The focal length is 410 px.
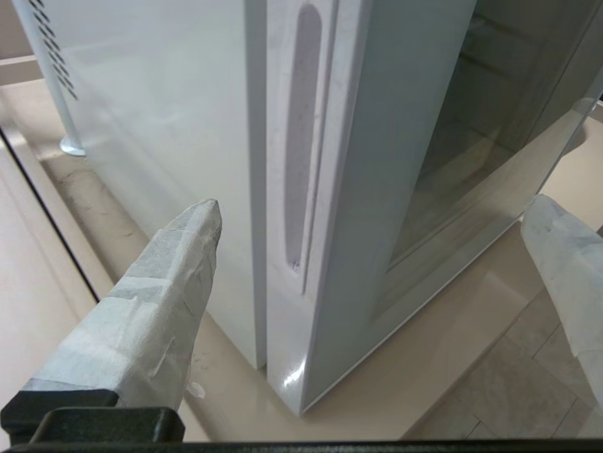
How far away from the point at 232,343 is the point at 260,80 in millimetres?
270

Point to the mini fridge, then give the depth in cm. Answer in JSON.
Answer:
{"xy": [176, 113], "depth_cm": 23.4}

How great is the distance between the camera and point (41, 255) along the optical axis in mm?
436

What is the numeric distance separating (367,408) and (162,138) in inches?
10.29

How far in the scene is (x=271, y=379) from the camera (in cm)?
32.4

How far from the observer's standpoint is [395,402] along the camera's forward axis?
34.1cm

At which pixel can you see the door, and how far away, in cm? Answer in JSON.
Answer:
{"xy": [365, 188], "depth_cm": 16.8}

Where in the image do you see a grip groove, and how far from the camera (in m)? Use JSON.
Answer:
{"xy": [302, 139], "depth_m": 0.156}

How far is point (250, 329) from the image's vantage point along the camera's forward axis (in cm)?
29.7

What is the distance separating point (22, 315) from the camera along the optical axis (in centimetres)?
39.0

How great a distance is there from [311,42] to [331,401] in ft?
0.96

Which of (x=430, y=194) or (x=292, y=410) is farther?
(x=292, y=410)

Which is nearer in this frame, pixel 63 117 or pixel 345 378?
pixel 345 378

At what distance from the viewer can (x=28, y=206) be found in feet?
1.52

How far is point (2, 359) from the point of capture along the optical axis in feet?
1.18

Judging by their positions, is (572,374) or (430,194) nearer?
(430,194)

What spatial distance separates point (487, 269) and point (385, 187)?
326mm

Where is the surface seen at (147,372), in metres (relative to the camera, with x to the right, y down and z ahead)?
(-0.035, 0.034, 0.097)

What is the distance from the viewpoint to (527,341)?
1.41 m

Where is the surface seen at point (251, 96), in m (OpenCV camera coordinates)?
(-0.019, -0.052, 0.165)
